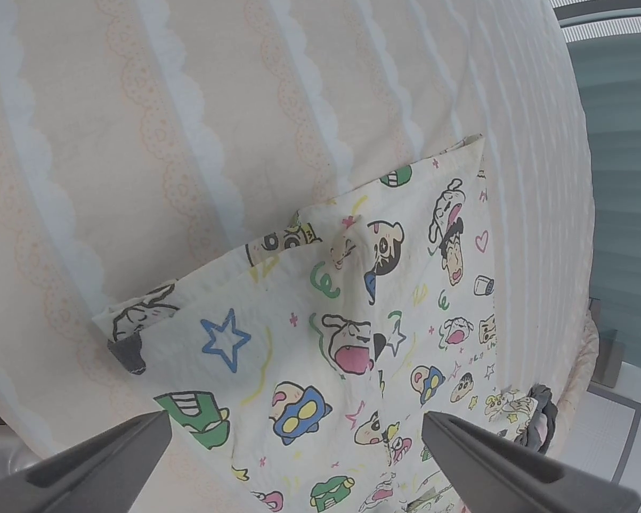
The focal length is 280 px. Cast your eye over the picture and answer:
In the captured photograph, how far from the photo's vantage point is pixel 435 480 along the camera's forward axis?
32.2cm

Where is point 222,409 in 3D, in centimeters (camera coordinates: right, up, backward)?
(-4.7, -7.4, -11.6)

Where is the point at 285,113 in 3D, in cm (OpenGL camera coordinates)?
(-1.9, 8.2, -15.0)

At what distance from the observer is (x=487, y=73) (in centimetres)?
28.5

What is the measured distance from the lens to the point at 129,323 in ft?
0.313

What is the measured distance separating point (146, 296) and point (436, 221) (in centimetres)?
20.2

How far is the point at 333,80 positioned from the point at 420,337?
21.8 centimetres

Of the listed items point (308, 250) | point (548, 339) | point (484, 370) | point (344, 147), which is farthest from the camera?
point (548, 339)

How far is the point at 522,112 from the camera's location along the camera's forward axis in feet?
1.153

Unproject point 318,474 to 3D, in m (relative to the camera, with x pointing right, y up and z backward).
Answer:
(0.002, -0.175, -0.183)

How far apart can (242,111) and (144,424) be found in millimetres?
149

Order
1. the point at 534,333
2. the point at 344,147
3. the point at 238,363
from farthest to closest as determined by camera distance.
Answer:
the point at 534,333 → the point at 344,147 → the point at 238,363

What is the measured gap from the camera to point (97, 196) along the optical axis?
0.099 metres

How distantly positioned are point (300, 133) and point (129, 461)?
17.1 cm

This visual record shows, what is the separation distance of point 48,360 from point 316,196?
0.555 feet

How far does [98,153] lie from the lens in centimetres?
9.8

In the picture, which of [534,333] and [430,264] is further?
[534,333]

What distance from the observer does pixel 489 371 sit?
13.76 inches

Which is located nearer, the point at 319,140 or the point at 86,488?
the point at 86,488

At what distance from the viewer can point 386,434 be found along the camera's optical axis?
0.681 feet

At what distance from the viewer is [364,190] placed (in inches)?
7.00

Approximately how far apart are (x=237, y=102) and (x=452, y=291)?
0.245 meters

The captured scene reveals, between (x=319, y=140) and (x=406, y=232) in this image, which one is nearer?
(x=319, y=140)
